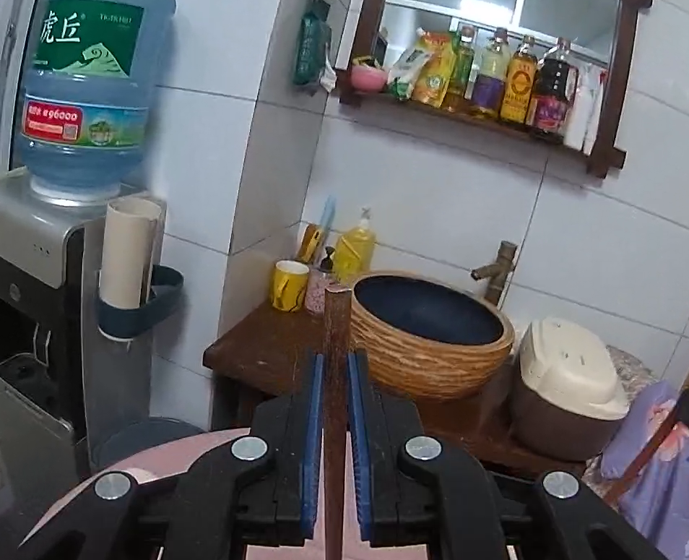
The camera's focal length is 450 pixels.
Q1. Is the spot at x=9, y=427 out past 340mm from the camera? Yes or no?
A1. yes

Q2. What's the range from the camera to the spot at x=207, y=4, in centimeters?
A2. roughly 70.5cm

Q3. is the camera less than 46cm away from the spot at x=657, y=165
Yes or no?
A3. no

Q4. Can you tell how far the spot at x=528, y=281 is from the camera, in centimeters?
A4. roughly 111.4cm

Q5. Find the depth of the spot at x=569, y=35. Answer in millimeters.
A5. roughly 902mm

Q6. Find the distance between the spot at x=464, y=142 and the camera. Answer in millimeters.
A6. roughly 1053mm

